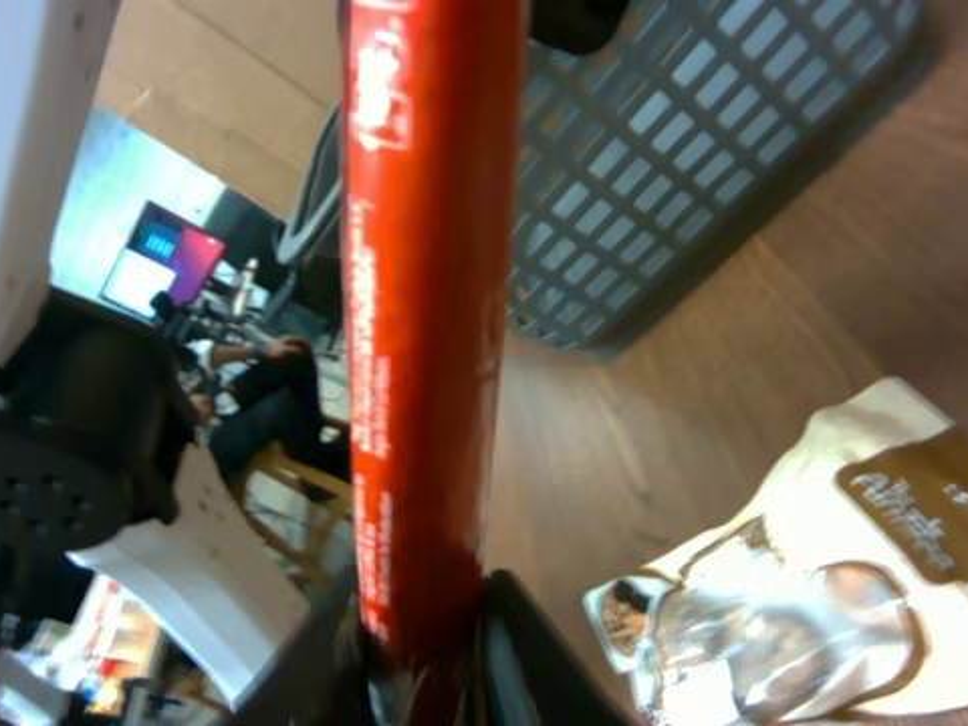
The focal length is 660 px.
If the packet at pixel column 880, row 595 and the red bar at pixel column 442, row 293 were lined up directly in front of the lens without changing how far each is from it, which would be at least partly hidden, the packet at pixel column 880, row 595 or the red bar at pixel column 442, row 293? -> the packet
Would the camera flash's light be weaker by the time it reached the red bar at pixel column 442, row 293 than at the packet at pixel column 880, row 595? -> no
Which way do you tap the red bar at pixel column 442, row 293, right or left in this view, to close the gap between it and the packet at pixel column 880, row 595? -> right
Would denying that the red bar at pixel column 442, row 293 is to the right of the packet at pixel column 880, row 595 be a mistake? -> no
